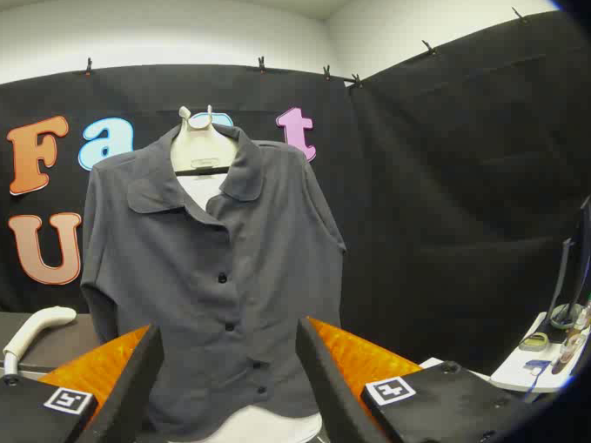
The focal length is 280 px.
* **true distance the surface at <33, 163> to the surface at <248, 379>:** 1144 millimetres
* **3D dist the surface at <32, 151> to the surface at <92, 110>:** 322 millimetres
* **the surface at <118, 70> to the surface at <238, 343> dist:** 1270 millimetres
